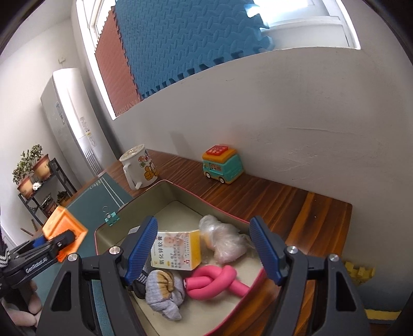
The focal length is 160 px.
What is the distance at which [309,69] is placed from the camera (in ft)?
0.41

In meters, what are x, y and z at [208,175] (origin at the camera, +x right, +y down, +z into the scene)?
(0.010, -0.002, 0.362)

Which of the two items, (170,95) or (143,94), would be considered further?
(143,94)

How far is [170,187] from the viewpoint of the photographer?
0.991 ft

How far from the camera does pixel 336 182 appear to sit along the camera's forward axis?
0.585 feet

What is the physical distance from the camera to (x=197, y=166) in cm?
42.6

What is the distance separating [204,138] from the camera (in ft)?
1.21

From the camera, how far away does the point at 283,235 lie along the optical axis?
0.616 feet

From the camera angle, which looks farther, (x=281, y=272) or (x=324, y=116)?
(x=324, y=116)

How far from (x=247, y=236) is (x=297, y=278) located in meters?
0.13

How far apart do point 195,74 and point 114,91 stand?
75.3cm

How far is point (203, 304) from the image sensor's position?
0.14 meters

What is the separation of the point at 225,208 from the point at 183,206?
0.08 m

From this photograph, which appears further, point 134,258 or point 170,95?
point 170,95

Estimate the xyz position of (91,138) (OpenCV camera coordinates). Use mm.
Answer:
(-1004, -340, 1138)

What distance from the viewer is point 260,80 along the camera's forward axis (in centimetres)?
18.6

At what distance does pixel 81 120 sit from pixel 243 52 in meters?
1.44
